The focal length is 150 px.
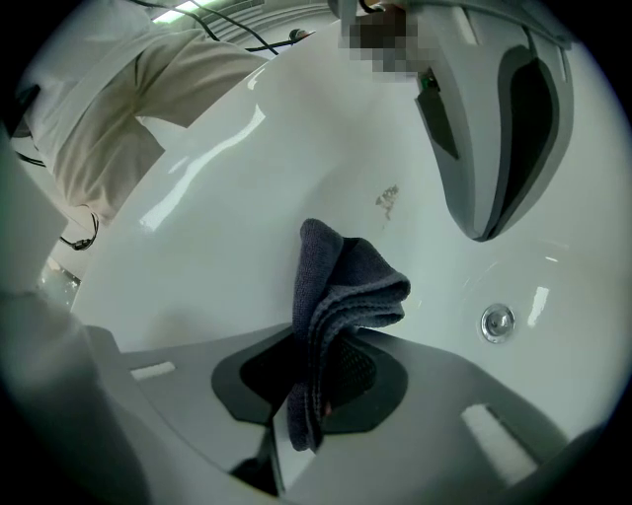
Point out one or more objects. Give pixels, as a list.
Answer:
- folded dark cloth (341, 287)

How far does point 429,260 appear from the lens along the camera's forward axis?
176mm

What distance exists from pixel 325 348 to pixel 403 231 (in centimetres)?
15.4

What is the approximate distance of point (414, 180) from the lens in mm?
154

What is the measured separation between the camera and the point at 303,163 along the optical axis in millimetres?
126

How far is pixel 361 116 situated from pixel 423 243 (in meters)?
0.169

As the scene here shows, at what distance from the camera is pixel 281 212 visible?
5.09 inches

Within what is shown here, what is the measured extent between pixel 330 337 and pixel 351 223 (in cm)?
10.9

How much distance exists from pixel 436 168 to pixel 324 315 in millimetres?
231

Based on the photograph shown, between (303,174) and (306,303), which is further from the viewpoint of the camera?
(303,174)

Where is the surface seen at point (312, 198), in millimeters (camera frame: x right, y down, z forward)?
(-3, -50, 134)

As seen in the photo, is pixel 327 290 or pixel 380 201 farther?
pixel 380 201

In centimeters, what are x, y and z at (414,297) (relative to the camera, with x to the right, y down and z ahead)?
(13.6, 6.3, 18.0)

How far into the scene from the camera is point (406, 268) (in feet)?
0.558

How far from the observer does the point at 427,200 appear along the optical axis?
16.2 centimetres

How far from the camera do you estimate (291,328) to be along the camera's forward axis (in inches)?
3.43

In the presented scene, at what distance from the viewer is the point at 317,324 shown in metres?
0.082
